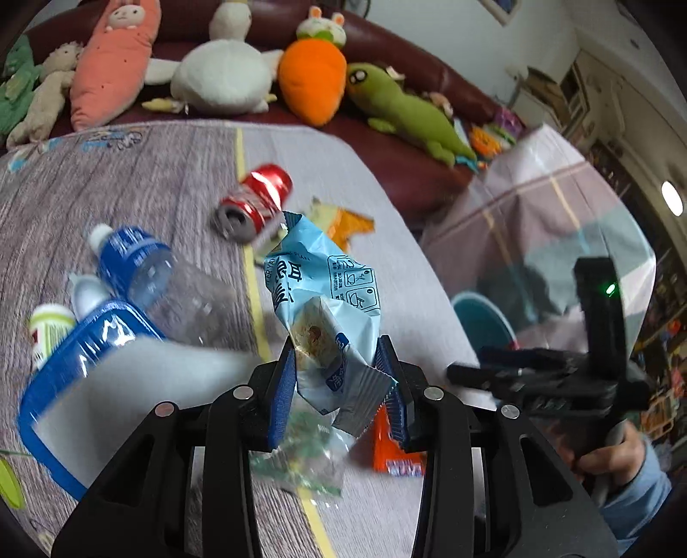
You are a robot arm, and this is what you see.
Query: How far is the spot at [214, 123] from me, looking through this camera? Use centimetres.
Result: 40 centimetres.
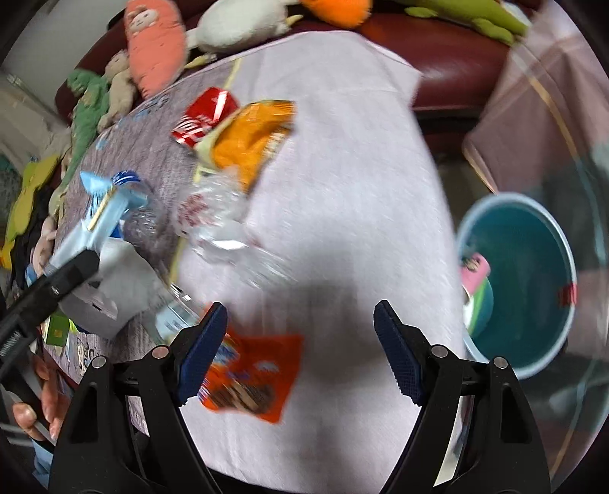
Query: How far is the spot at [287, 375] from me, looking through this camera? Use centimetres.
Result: 16 centimetres.
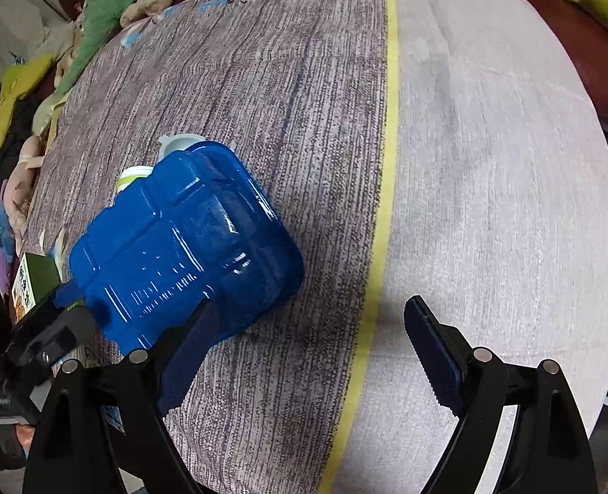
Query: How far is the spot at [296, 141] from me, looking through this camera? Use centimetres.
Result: 20 centimetres.
